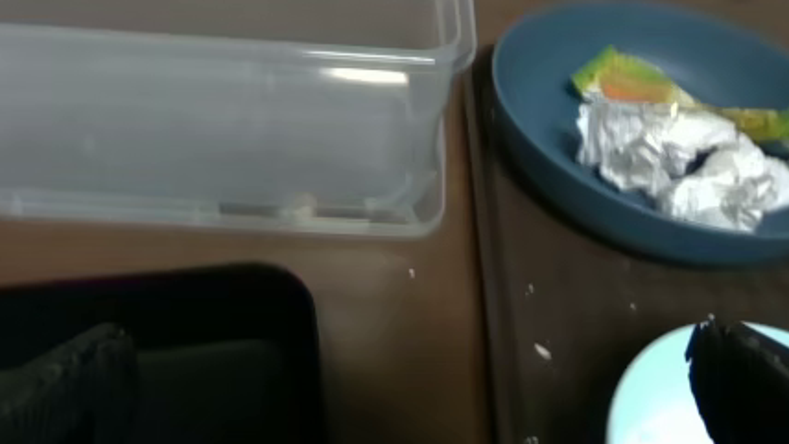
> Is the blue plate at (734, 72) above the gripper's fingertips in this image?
yes
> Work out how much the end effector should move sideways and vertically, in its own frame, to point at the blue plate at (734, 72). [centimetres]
right by 20.6 cm and down by 5.5 cm
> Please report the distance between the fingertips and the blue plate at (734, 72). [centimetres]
35.9 cm
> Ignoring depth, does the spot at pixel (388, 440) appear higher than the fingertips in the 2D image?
no
